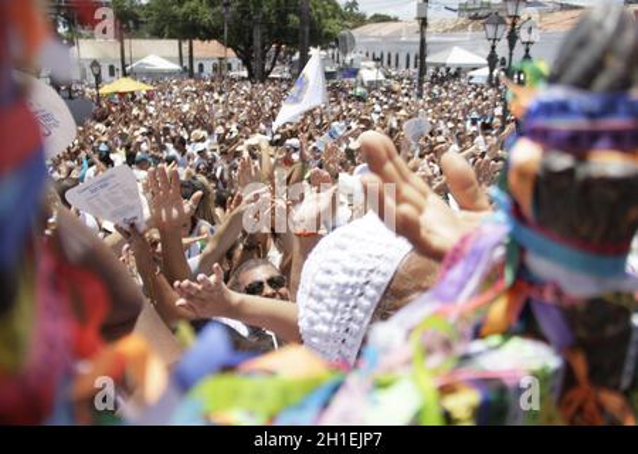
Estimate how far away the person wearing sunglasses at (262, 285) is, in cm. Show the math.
Edges: (255, 258), (255, 351)
Physical size ≈ 36.7 cm
Size in pixels = 351 - 258 = 93 px
Focal length ≈ 730 px
Depth = focal length × physical size / size in pixels = 730 × 36.7 / 93 = 288.1 cm
